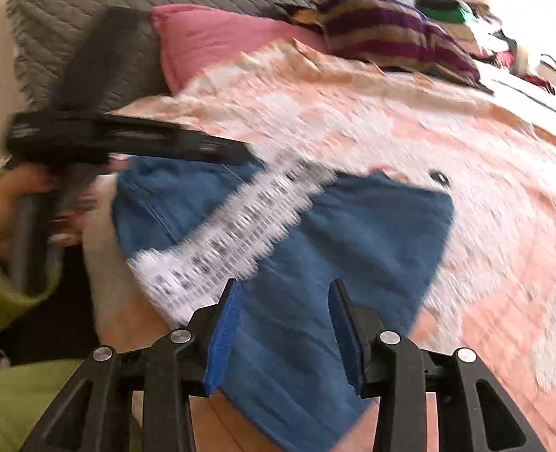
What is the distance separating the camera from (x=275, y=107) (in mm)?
463

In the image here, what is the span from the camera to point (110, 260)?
0.735 ft

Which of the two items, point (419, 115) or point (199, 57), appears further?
point (199, 57)

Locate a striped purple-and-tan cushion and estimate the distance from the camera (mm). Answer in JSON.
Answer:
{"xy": [394, 33], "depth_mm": 542}

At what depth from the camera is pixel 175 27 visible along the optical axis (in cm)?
53.2

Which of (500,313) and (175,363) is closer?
(175,363)

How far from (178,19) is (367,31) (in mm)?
519

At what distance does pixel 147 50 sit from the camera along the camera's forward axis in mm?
551

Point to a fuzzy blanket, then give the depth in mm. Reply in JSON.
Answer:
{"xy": [477, 188], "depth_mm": 265}

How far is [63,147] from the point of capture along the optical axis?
104mm

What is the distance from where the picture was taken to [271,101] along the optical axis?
0.485 metres

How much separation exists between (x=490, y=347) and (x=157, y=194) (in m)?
0.317

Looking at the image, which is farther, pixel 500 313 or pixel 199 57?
pixel 199 57

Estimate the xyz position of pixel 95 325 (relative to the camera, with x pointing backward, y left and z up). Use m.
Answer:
(-0.184, 0.162, -0.088)

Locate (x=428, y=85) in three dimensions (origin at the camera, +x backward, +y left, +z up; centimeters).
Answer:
(-48.7, -35.2, 33.0)

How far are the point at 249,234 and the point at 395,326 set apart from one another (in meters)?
0.125

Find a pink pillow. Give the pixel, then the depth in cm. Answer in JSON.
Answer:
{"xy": [221, 37], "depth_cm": 55.2}

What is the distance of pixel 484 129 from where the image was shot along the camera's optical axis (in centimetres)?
37.8

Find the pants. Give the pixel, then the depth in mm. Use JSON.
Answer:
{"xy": [291, 275], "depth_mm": 178}

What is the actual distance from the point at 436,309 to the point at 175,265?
0.198m

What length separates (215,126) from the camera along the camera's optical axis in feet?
1.390
